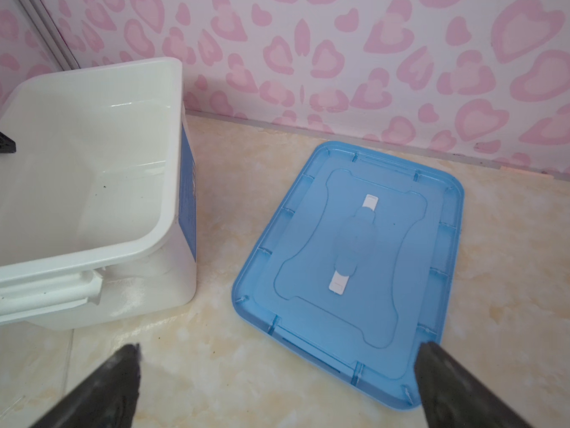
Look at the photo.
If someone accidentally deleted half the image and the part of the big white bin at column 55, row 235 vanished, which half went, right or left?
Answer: Left.
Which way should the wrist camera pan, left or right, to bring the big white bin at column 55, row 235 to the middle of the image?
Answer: Left.
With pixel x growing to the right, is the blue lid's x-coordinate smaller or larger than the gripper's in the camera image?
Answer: Larger.
